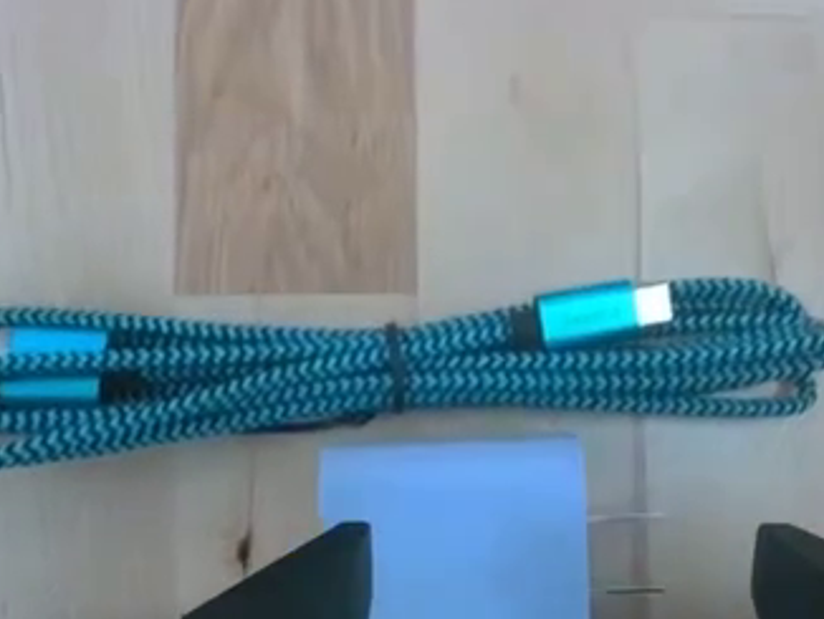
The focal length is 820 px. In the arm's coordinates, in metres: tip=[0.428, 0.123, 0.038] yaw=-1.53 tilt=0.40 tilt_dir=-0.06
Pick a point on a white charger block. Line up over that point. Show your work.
White charger block: pixel (446, 559)
Going straight down, the gripper lands at: (547, 532)
Error right in the image ≈ -0.016 m
Error up in the image ≈ -0.004 m
Image right, in the arm's axes = (cos(yaw), sin(yaw)) = (cos(-1.53), sin(-1.53)) = (0.041, -0.999)
Image up, in the arm's axes = (-sin(yaw), cos(yaw)) = (0.999, 0.041)
Move = error right × image right + error up × image up = -0.016 × (0.041, -0.999) + (-0.004) × (0.999, 0.041) = (-0.005, 0.016) m
Target = tip + move = (0.428, 0.123) + (-0.005, 0.016) = (0.423, 0.139) m
Distance to move = √((-0.005)² + 0.016²) = 0.017 m
Lined up before moving (within 0.02 m)? 0.017 < 0.02, so yes
